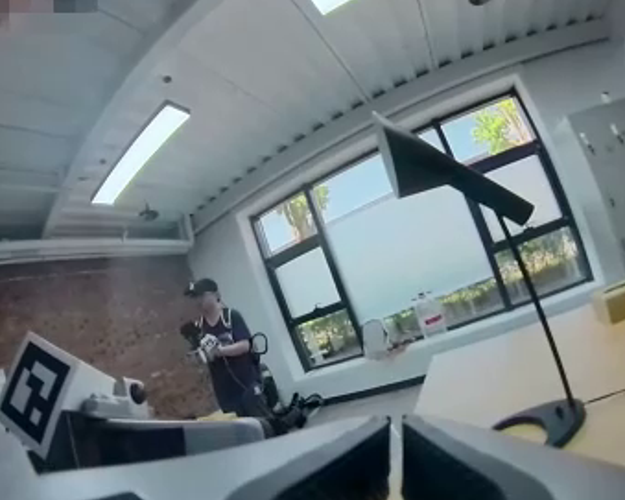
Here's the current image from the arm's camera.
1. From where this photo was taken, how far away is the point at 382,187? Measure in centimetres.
294.7 cm.
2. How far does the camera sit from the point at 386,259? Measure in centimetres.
290.9 cm.
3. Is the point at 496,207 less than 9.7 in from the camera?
No.
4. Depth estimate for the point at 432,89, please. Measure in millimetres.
2312 mm.
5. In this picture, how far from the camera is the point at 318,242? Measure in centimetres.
331.4 cm.
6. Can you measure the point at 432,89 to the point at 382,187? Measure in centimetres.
112.4 cm.
